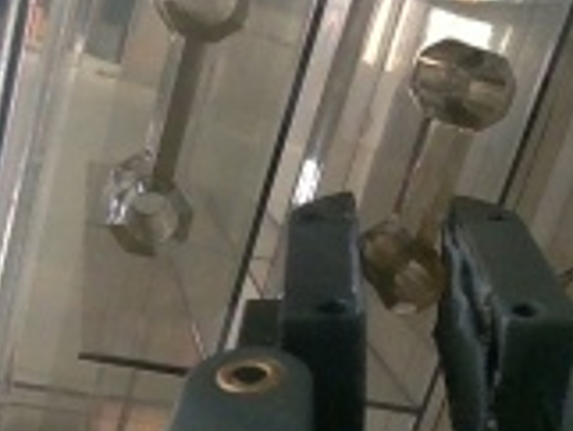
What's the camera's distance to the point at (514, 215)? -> It's 0.095 m away.
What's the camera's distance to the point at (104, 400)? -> It's 0.093 m away.
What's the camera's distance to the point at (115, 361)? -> It's 0.091 m away.
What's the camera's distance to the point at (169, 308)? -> It's 0.091 m away.
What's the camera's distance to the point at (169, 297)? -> It's 0.090 m away.
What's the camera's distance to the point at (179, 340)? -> It's 0.092 m away.
